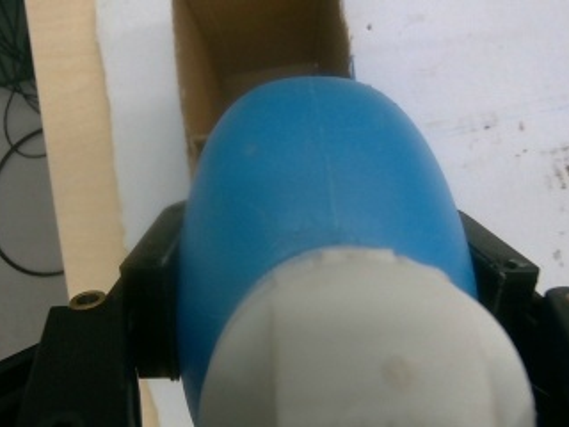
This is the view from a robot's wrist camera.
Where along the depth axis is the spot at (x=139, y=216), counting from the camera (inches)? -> 15.6
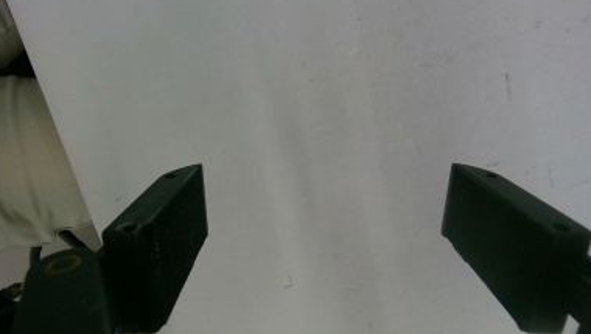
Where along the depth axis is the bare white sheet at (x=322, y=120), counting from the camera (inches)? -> 6.9
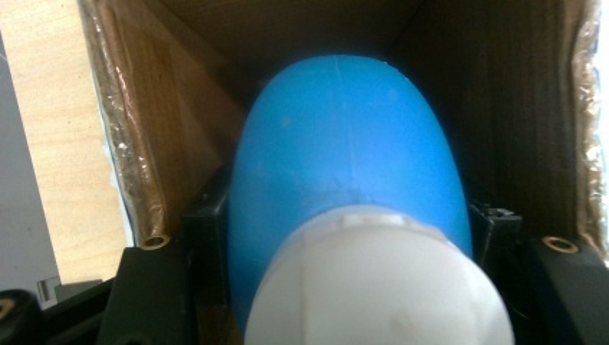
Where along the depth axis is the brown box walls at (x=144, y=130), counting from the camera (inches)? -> 2.6
